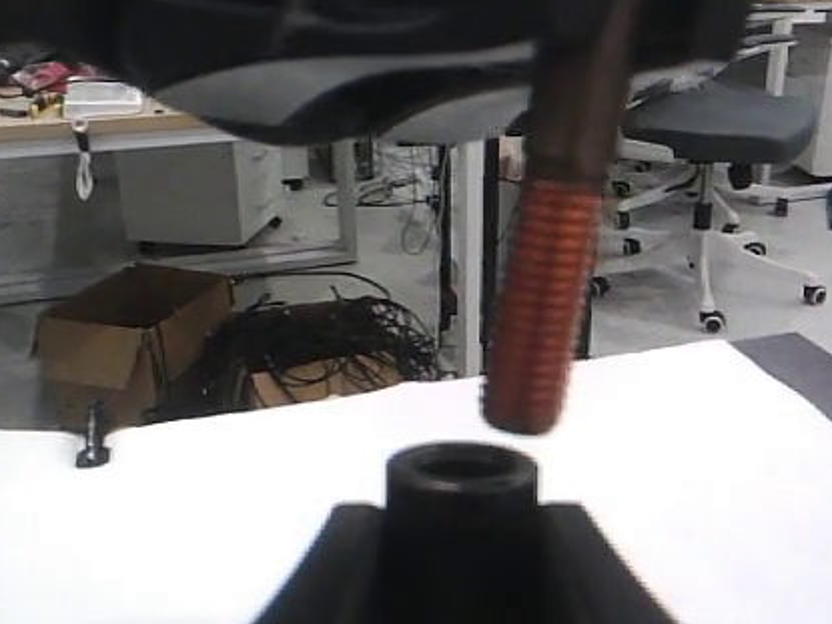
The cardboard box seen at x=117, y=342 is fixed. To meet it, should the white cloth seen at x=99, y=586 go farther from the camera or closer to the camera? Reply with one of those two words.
farther

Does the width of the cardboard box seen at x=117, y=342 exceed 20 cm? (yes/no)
Yes

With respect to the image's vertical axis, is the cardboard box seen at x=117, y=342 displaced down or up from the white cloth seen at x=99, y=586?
up

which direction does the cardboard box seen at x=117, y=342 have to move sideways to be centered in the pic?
right

